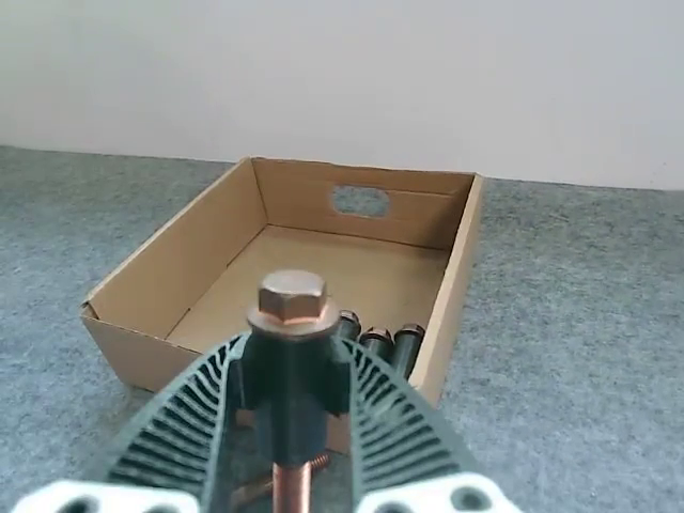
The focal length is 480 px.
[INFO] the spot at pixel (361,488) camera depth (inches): 3.0
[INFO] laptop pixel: can't see any laptop
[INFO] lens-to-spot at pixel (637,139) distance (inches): 14.7
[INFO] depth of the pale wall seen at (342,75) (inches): 16.6
